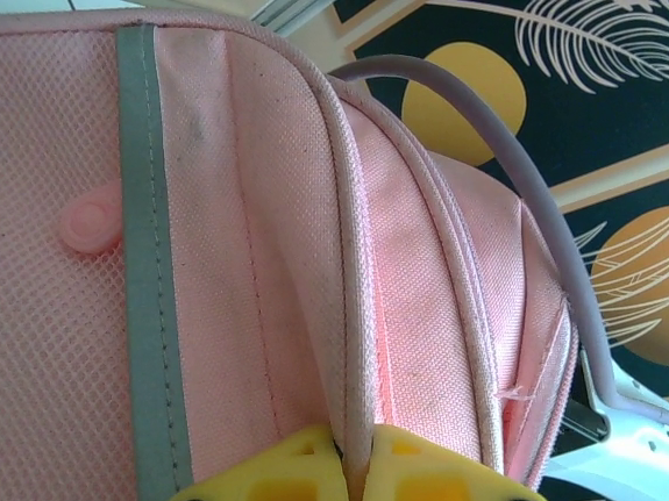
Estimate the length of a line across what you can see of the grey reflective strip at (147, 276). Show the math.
Real size ≈ 1.1 cm
Endpoints: (125, 278), (171, 274)
Apparent size = sqrt((171 - 125)^2 + (278 - 274)^2) = 46 px
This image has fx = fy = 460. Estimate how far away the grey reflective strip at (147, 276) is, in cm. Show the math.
Depth = focal length * real size / apparent size = 460 * 1.1 / 46 = 11.0 cm
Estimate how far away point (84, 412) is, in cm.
10.8
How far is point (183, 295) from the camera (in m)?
0.114
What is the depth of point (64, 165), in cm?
12.5
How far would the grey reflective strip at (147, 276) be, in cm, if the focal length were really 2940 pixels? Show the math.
Depth = focal length * real size / apparent size = 2940 * 1.1 / 46 = 70.3 cm
